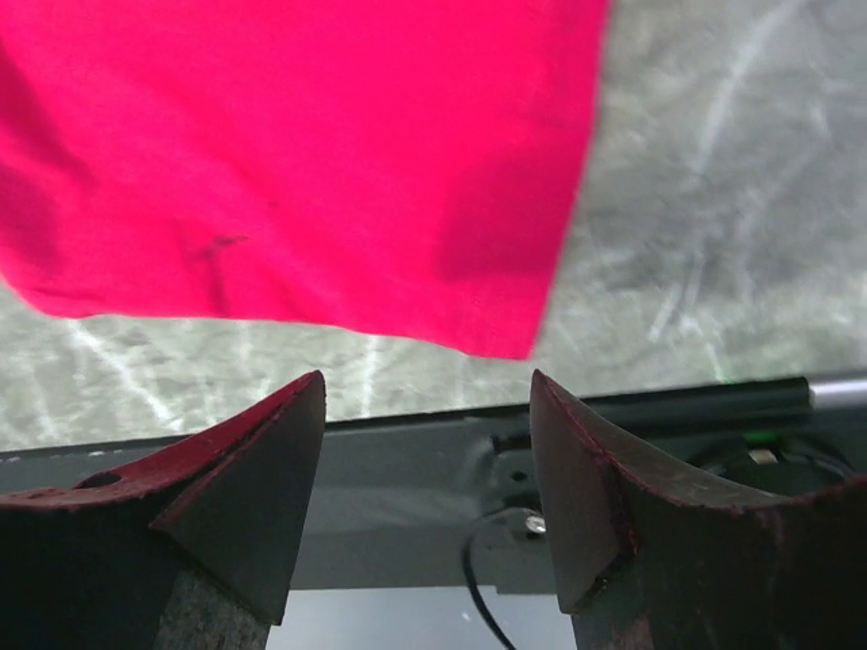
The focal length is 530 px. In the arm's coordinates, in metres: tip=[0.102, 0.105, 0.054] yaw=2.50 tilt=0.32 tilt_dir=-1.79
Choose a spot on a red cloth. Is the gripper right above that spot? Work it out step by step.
Red cloth: at (359, 165)
Going straight down, the gripper lands at: (447, 303)
Gap right in the image ≈ -0.027 m
Gap up in the image ≈ 0.048 m
Image right, in the arm's axes = (cos(yaw), sin(yaw)) = (cos(2.50), sin(2.50)) = (-0.801, 0.598)
Image up, in the arm's axes = (-sin(yaw), cos(yaw)) = (-0.598, -0.801)
Move = gap right * image right + gap up * image up = -0.027 * (-0.801, 0.598) + 0.048 * (-0.598, -0.801) = (-0.007, -0.055) m
New position = tip + move = (0.102, 0.105) + (-0.007, -0.055) = (0.095, 0.050) m
Length of the move = sqrt((-0.007)^2 + (-0.055)^2) = 0.055 m
Lined up (within 0.02 m)? 0.055 >= 0.02, so no
